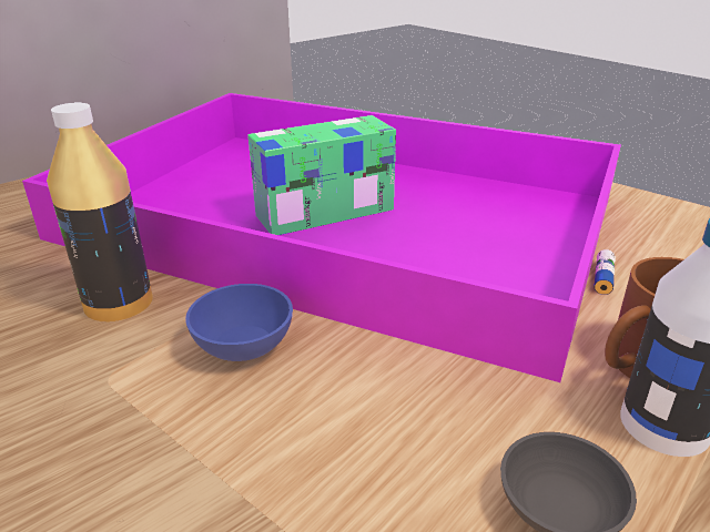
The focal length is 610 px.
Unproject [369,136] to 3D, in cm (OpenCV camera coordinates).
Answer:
(1.8, -15.2, 71.5)

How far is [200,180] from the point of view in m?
0.868

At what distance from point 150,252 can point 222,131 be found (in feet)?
1.298

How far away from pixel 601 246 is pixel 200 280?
453 millimetres

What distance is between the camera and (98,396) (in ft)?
1.622

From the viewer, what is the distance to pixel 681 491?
1.351 ft

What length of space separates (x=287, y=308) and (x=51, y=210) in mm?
332

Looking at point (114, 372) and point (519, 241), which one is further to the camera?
point (519, 241)

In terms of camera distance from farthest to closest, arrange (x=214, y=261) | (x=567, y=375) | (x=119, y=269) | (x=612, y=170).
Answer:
(x=612, y=170) → (x=214, y=261) → (x=119, y=269) → (x=567, y=375)

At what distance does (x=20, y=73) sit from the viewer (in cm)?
83.0

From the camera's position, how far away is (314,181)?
2.330 ft

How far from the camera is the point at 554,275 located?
2.112 ft

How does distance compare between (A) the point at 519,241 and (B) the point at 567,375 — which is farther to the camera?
(A) the point at 519,241

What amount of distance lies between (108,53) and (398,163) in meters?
0.456

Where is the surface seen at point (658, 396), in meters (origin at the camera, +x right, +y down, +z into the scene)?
(0.211, 0.091, 0.424)

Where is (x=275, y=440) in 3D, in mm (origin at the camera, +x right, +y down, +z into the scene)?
(-59, 130, 452)

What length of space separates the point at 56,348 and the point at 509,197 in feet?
1.863

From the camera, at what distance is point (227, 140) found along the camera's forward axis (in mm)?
1007

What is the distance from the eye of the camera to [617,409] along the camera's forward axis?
18.83 inches

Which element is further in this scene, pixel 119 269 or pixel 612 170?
pixel 612 170

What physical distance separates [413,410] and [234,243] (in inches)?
9.39

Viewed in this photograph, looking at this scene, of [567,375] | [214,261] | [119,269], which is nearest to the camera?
[567,375]

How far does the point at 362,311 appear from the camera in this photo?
56.1cm
